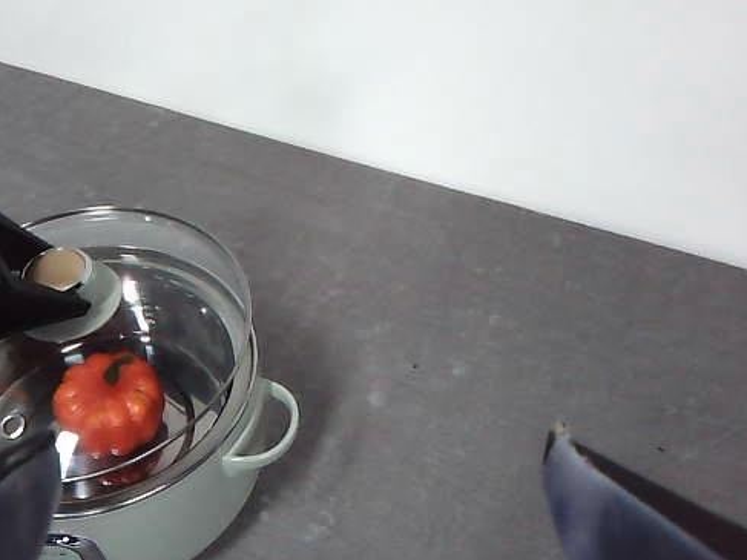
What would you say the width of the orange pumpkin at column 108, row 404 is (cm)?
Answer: 7.4 centimetres
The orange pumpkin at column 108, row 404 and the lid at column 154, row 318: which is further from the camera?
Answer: the lid
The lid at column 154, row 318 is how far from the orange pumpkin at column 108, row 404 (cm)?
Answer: 9.9 centimetres
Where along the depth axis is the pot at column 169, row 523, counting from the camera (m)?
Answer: 0.453 metres
